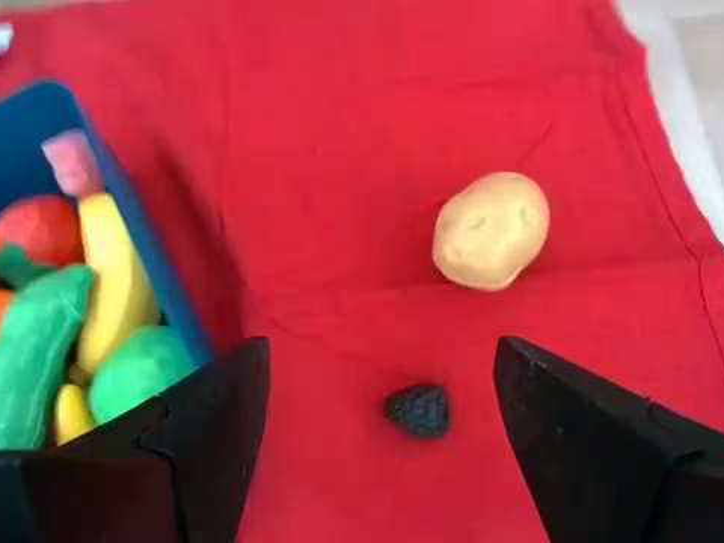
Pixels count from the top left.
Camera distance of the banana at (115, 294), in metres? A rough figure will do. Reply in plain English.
The z-distance from the camera to the banana at (115, 294) is 0.21 m.
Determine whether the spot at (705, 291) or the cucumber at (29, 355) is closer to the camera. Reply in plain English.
In the comparison between the spot at (705, 291) and the cucumber at (29, 355), the closer to the camera is the cucumber at (29, 355).
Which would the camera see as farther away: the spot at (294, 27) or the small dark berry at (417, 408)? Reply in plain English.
Of the two, the spot at (294, 27) and the small dark berry at (417, 408), the farther is the spot at (294, 27).
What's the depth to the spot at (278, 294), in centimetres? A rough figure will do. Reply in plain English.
The z-distance from the camera to the spot at (278, 294) is 23 cm.
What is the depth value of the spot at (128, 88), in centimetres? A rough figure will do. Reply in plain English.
From where the picture was taken, the spot at (128, 88) is about 29 cm away.
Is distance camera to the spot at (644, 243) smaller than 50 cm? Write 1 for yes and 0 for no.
1
